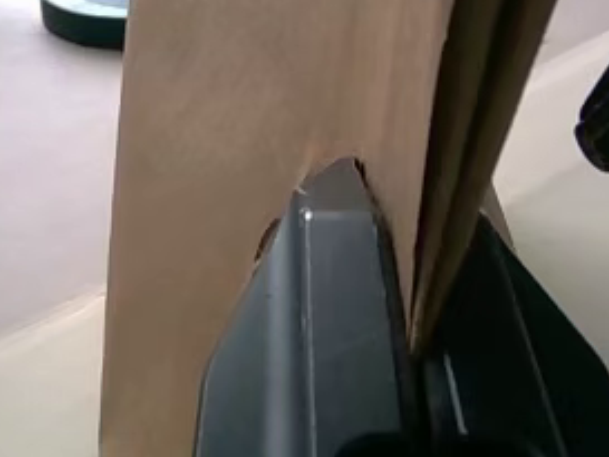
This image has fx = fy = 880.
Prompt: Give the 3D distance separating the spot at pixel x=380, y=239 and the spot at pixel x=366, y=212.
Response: 0.4 cm

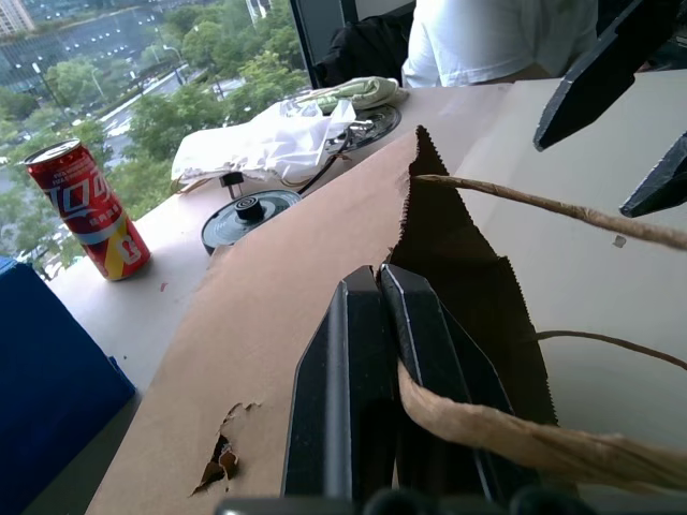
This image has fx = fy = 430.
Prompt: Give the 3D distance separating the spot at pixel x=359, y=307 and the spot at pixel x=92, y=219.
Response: 41.3 cm

